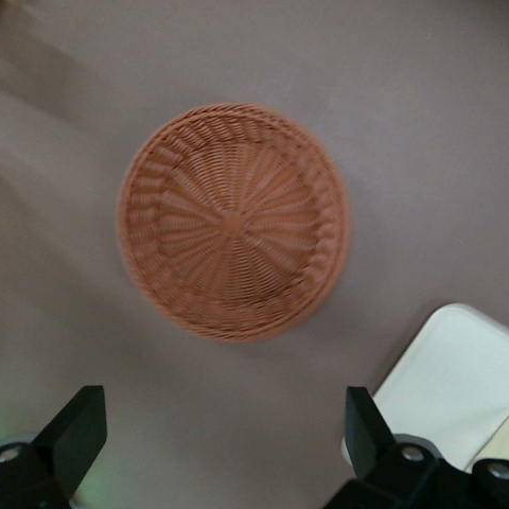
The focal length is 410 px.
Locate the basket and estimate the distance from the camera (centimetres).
233,221, 54.8 cm

